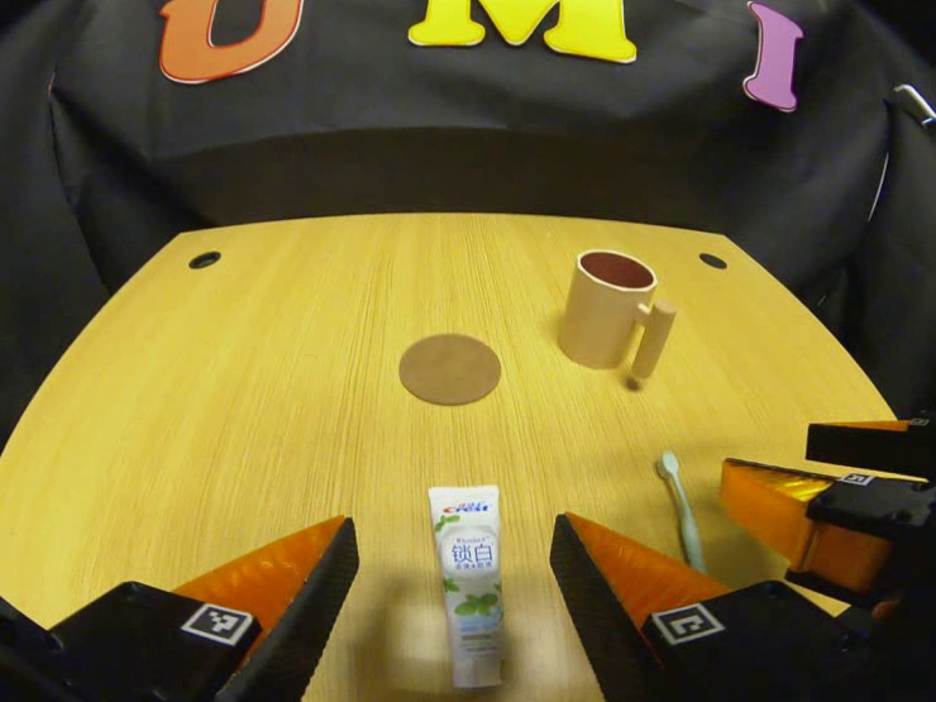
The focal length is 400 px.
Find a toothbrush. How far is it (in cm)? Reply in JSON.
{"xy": [686, 517], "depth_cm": 23.5}
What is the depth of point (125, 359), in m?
0.332
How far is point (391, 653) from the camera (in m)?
0.177
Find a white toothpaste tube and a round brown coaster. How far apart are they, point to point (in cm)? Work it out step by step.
White toothpaste tube: pixel (468, 583), depth ≈ 20.1 cm
Round brown coaster: pixel (449, 369), depth ≈ 35.1 cm
Offset in the image plane ≈ 13.8 cm
Depth offset = 35.1 - 20.1 = 15.0 cm
Straight-line distance = sqrt(offset in the image plane^2 + depth offset^2) = sqrt(13.8^2 + 15.0^2) = 20.4 cm
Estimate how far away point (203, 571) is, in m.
0.198
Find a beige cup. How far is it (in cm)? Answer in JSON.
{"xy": [607, 309], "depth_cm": 31.1}
